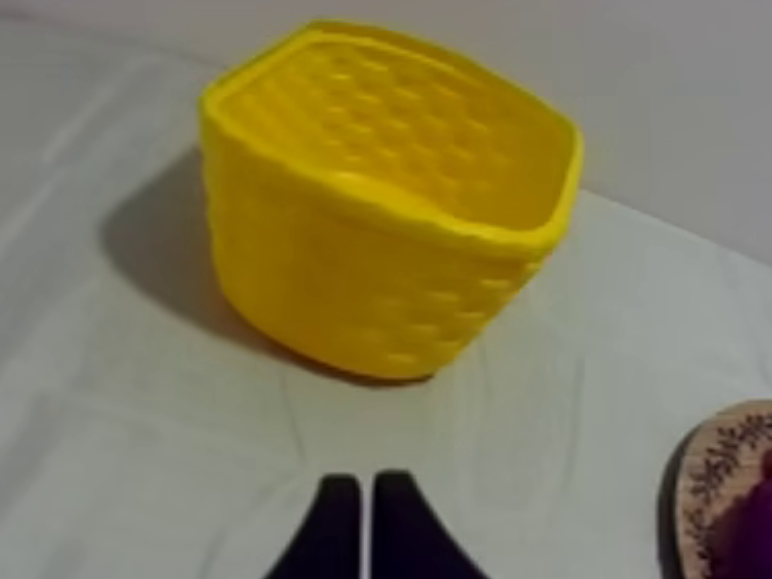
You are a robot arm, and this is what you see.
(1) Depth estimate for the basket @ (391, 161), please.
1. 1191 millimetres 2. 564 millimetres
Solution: 2.
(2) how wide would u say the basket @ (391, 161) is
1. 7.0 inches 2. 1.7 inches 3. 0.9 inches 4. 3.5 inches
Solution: 1.
